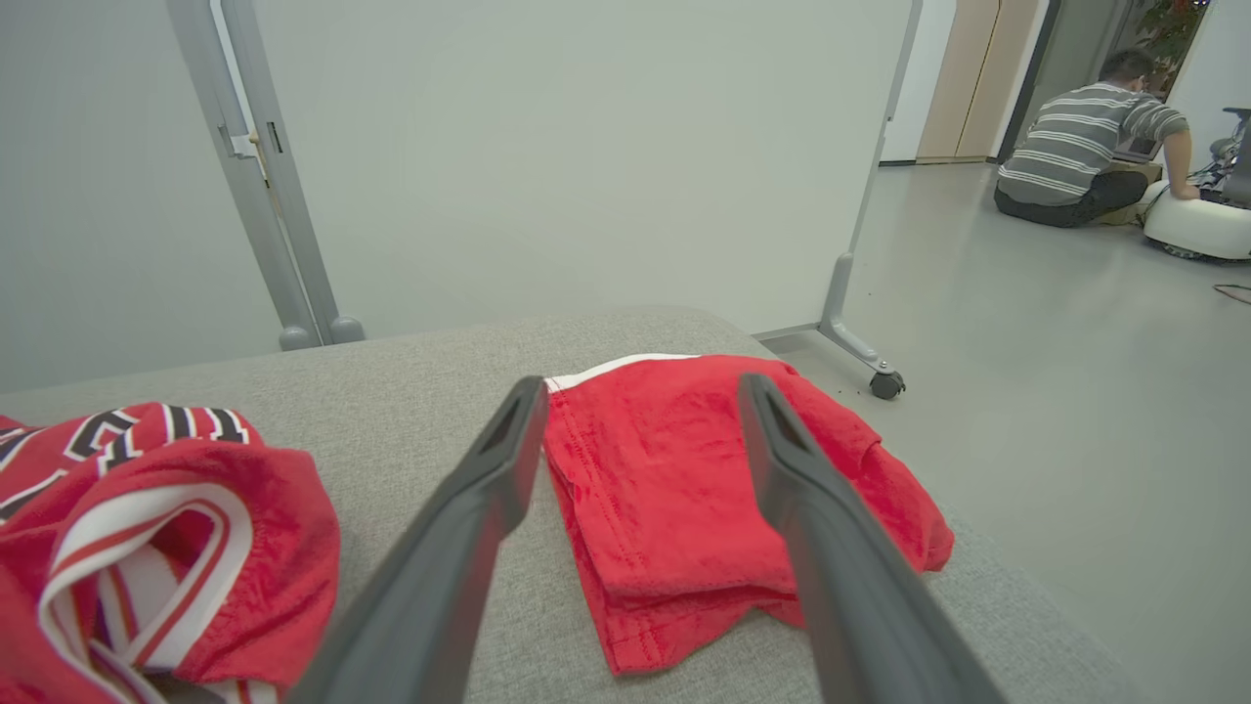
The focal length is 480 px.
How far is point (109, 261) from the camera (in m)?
0.52
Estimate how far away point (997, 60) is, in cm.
293.4
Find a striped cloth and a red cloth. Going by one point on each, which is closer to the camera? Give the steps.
Striped cloth: pixel (1100, 113), depth ~ 174.0 cm
Red cloth: pixel (679, 550), depth ~ 19.2 cm
Depths: 19.2 < 174.0
Answer: red cloth
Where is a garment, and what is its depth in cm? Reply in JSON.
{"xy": [223, 531], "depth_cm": 16.2}
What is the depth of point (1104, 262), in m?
1.75
